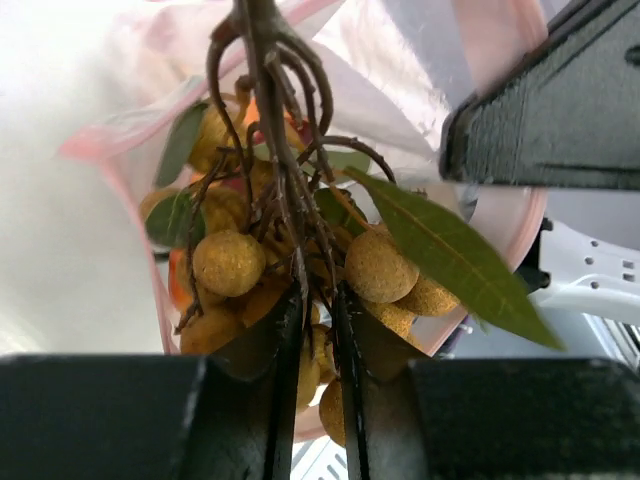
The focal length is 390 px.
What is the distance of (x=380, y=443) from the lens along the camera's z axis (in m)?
0.058

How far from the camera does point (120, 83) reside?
0.979 feet

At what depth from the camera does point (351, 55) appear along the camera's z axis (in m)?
0.437

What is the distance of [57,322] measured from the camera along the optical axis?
243 mm

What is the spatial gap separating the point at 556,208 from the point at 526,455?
0.634 metres

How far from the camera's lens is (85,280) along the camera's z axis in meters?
0.256

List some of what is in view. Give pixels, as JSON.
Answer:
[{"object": "clear zip-top bag", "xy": [400, 61]}]

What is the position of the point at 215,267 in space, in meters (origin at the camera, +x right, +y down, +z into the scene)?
(-0.035, 0.010, 0.128)

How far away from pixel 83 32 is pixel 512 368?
364 millimetres

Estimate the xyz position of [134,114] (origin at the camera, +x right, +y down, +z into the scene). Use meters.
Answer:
(-0.143, -0.094, 0.298)

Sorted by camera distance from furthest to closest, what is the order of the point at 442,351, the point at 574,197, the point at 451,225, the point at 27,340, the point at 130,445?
1. the point at 574,197
2. the point at 442,351
3. the point at 27,340
4. the point at 451,225
5. the point at 130,445

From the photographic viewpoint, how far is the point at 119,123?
29.0 centimetres

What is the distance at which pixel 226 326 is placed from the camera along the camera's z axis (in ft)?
0.445

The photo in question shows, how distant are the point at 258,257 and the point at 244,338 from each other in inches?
1.75

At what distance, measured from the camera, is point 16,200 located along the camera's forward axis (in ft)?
0.806

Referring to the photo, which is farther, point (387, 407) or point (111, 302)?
point (111, 302)

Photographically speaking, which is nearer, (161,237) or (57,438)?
(57,438)

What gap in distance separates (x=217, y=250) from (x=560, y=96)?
0.103 meters
